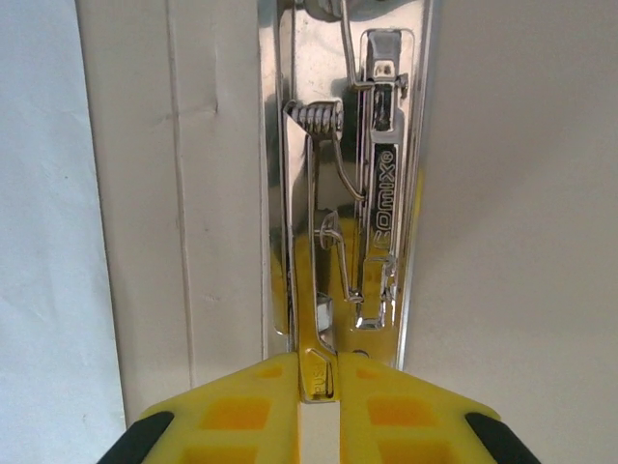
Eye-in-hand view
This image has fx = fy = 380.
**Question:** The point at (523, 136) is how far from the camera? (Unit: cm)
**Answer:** 8.5 cm

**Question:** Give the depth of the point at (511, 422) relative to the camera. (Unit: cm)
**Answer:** 10.4 cm

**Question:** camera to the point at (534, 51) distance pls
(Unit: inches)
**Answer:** 3.2 in

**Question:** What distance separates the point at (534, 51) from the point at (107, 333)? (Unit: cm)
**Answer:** 12.3 cm

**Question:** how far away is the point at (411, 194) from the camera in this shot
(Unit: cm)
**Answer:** 8.5 cm

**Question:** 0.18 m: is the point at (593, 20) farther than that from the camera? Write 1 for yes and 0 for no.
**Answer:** 0

